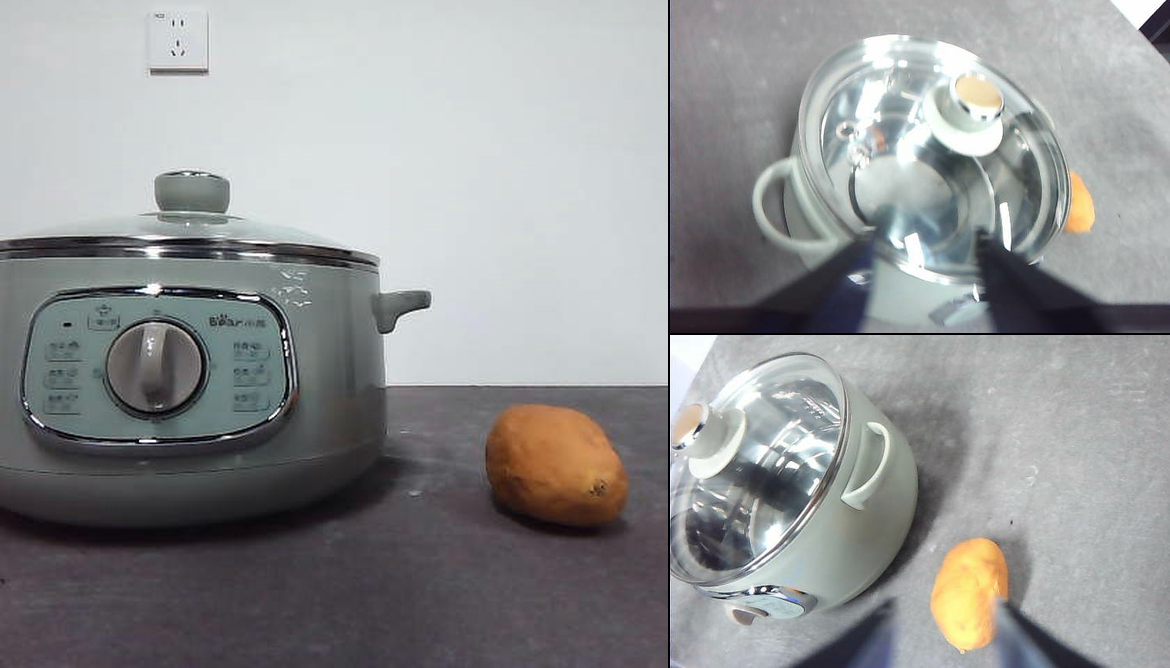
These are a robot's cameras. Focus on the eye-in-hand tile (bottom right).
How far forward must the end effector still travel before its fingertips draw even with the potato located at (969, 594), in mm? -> 140 millimetres
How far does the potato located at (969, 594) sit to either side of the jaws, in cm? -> 1.8 centimetres right
